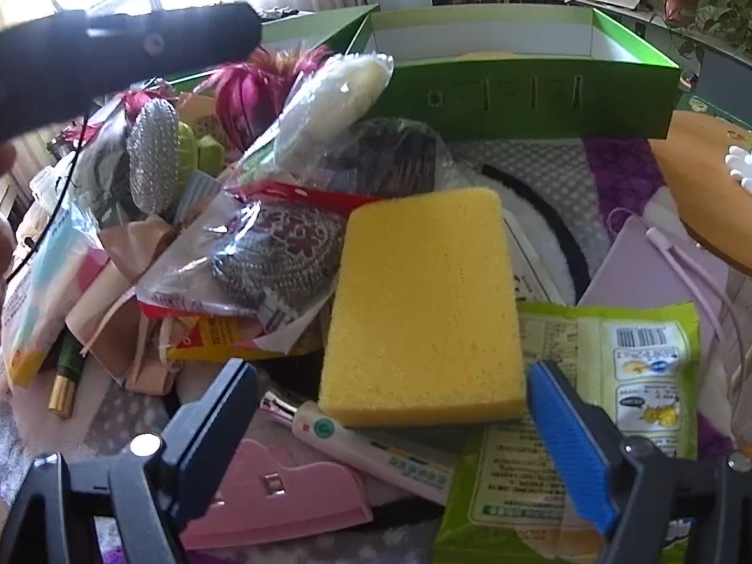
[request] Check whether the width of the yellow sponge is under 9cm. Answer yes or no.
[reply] yes
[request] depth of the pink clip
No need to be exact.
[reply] about 13cm
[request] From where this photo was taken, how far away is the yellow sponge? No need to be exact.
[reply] about 13cm
